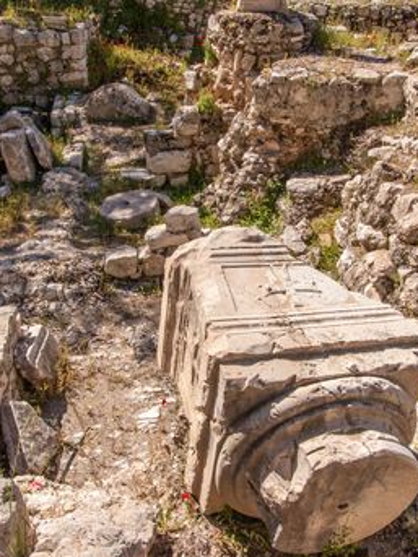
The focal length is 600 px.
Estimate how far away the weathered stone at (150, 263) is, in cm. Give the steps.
Opposite edges: (148, 247), (148, 277)
Physical size ≈ 32.7 cm
Size in pixels = 277 - 247 = 30 px
Depth = focal length · physical size / size in pixels = 600 · 32.7 / 30 = 654.0 cm
